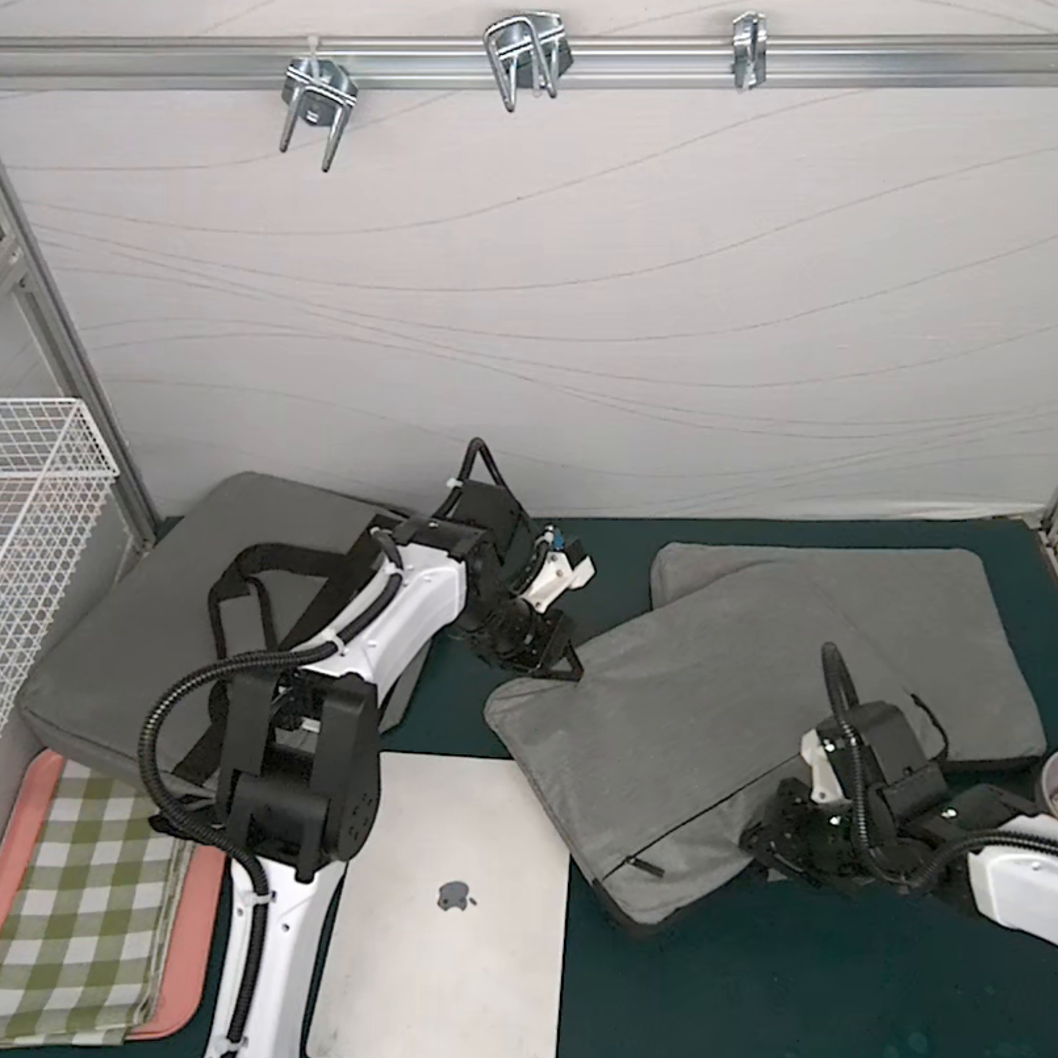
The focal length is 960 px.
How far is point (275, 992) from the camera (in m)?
0.636
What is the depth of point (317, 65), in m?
0.789
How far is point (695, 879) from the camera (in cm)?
85.1
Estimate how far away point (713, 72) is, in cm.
81.6
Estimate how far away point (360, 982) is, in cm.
85.7
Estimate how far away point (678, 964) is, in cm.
87.6
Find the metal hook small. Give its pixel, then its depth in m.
(748, 59), 0.798 m
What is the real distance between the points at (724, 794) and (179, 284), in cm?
75.7
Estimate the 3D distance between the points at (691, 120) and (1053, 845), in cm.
67.9
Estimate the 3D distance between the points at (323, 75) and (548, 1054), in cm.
84.1
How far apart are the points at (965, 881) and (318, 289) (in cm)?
82.7
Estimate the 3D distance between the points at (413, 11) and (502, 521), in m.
0.429
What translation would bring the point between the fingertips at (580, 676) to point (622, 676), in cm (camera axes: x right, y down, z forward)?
4.4, 0.0, -0.3
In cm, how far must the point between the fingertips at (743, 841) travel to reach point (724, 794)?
4.5
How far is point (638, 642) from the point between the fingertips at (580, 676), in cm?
7.4
